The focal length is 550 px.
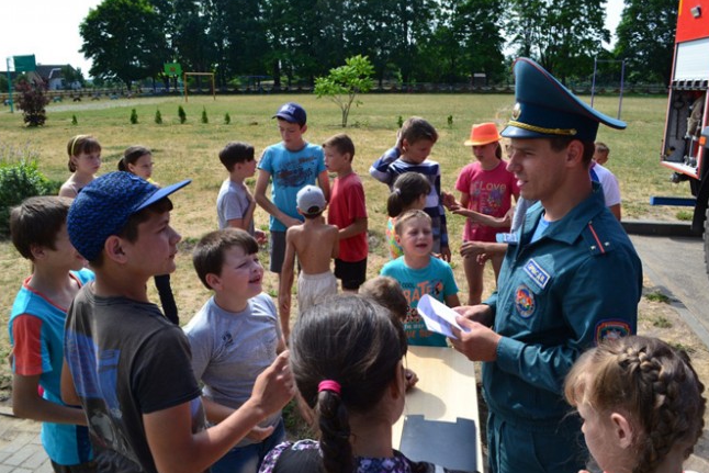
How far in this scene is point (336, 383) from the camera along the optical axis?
4.04 feet

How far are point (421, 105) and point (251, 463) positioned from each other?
39.9 m

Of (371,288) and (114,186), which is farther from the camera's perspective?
(371,288)

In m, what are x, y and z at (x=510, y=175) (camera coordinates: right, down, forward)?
(1.42, -0.56, 4.95)

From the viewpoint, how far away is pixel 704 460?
3.52 m

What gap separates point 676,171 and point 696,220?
4.30 feet

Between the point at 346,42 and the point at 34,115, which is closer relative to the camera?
the point at 34,115

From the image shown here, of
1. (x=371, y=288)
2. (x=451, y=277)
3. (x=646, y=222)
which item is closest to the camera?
(x=371, y=288)

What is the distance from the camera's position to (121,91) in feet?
214

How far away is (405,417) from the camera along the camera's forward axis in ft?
8.31

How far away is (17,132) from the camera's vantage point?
25.6 m

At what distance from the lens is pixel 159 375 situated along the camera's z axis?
143cm

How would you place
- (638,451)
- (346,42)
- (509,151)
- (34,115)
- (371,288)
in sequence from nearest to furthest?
(638,451) → (509,151) → (371,288) → (34,115) → (346,42)

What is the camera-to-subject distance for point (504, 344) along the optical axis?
192 centimetres

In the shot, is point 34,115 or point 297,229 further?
point 34,115

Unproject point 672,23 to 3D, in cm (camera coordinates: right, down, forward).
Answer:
(3504, -2348, 6014)

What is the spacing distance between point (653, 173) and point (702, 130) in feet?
26.4

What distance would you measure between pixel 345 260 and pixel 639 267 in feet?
10.4

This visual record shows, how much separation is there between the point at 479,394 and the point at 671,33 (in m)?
70.2

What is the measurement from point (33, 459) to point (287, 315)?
2033 millimetres

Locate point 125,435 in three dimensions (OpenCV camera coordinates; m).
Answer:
(-0.66, 0.57, 1.57)

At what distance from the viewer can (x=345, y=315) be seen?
1304mm

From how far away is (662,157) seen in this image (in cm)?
854
